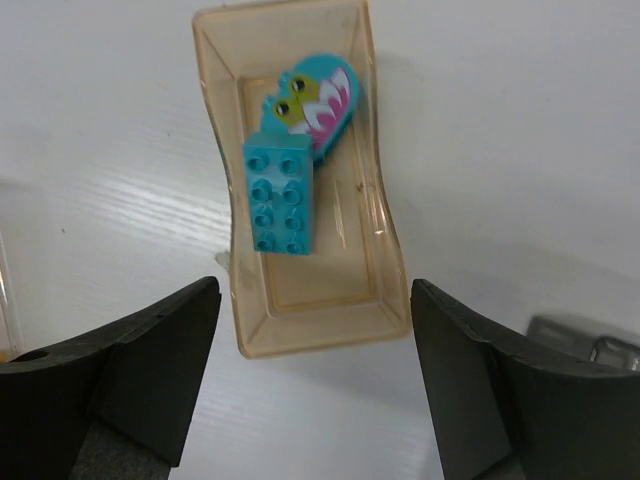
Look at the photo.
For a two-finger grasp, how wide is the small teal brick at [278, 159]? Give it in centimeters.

3.0 cm

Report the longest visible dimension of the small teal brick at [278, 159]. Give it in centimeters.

5.8 cm

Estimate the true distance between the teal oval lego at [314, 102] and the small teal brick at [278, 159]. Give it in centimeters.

4.3 cm

